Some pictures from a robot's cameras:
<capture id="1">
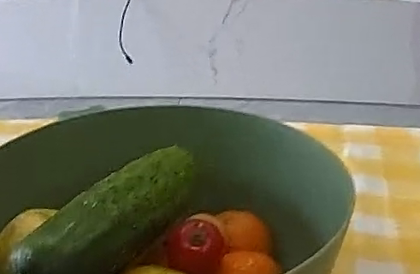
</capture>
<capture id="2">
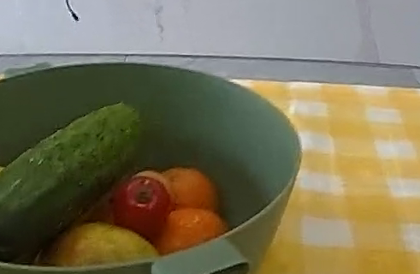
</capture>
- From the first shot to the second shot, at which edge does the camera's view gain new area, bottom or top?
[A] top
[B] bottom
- B
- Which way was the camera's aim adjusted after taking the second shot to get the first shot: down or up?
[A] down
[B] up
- B
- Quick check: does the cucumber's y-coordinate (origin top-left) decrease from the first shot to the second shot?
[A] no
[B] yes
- B
